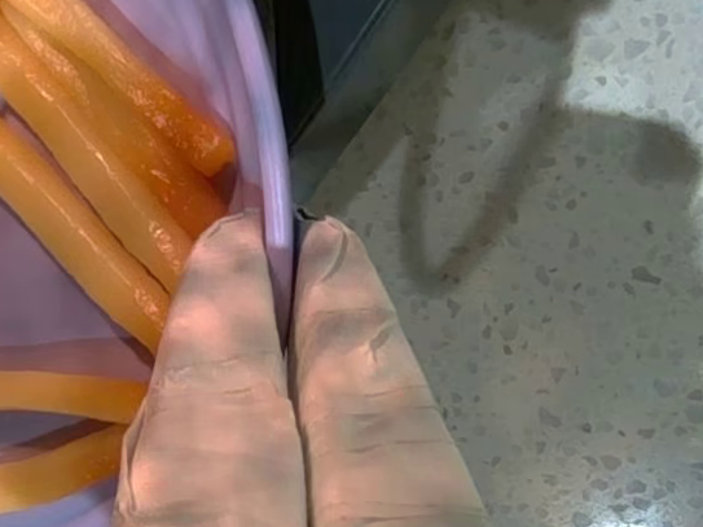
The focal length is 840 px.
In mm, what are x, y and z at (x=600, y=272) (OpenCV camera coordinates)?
(49, 2, 180)

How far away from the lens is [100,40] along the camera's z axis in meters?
0.146

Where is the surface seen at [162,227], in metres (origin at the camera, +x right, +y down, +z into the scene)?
(-0.034, -0.006, 0.144)

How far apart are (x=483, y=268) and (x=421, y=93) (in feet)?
0.131

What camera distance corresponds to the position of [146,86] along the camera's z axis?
14.6 cm

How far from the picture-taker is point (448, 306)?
0.193m

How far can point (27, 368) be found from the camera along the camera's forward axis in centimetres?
16.7

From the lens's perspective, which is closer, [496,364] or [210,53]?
[210,53]

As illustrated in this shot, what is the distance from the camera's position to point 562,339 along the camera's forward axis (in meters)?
0.185

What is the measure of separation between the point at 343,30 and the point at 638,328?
0.084 metres

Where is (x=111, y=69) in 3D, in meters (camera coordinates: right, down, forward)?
(-0.043, -0.035, 0.146)

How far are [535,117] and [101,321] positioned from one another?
3.83 inches

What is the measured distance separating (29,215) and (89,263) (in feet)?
0.058

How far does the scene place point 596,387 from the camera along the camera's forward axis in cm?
18.5

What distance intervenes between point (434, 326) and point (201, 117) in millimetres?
77

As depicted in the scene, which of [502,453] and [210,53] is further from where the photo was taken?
[502,453]

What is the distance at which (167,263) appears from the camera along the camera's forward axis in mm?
143

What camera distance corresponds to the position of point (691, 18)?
16.4 centimetres

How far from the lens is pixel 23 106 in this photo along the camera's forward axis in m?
0.153

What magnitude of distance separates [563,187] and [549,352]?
0.116ft
